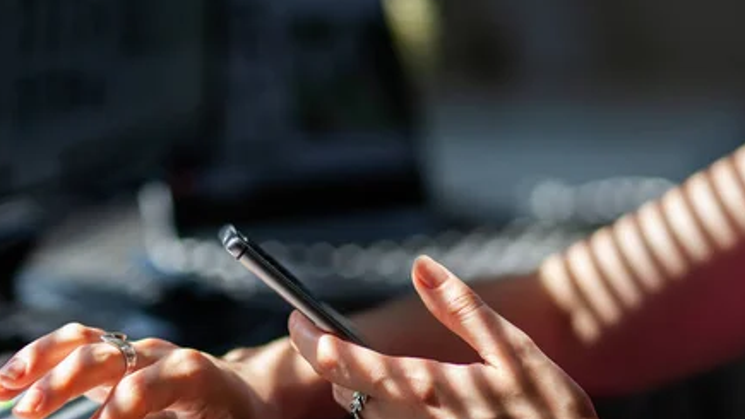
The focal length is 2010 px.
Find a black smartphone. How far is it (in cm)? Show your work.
Location: (286, 284)
Edges: (220, 231), (363, 344)
Apparent size = √((363 - 220)² + (344 - 231)²) = 182 px
True size ≈ 10.0 cm
Depth = focal length × true size / apparent size = 2010 × 10.0 / 182 = 110.4 cm
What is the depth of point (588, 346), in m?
1.396
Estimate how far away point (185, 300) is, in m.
1.608
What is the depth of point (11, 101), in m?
1.342
